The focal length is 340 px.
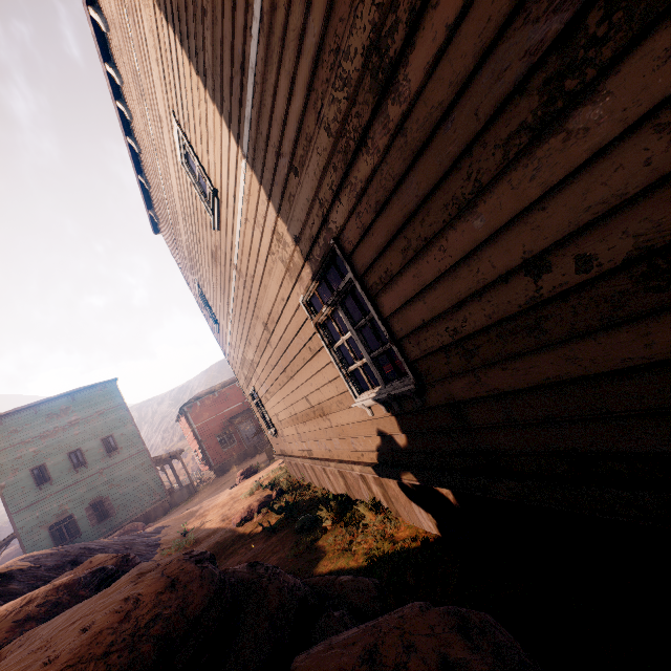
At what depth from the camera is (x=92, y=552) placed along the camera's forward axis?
1036cm

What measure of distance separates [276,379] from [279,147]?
16.4ft

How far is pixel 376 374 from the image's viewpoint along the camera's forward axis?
3537mm

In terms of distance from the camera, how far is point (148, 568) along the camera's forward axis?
9.12 ft

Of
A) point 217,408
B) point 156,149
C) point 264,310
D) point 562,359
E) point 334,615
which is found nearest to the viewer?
point 562,359

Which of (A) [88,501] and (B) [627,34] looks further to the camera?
(A) [88,501]

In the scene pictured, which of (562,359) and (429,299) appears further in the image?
(429,299)

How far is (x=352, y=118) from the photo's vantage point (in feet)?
7.43

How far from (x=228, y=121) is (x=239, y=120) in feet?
1.12

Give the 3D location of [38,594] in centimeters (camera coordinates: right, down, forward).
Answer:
(-465, 406, 525)

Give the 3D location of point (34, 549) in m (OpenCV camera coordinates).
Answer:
(-18.42, 13.10, 20.50)

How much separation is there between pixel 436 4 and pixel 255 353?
7.24m

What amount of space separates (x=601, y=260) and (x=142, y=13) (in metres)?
6.76

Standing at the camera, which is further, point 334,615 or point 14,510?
point 14,510

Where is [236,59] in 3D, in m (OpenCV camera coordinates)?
(-0.94, -2.63, 3.19)

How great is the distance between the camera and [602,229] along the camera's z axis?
54.0 inches

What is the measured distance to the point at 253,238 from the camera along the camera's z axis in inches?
192

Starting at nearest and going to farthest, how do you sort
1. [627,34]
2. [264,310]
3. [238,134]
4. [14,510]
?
[627,34]
[238,134]
[264,310]
[14,510]

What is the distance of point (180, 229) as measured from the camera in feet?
31.2

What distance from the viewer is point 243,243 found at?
5.33 m

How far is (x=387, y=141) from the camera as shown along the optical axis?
6.82 ft

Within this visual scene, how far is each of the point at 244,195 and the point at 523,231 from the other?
3749 mm

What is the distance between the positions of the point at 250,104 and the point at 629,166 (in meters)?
3.27
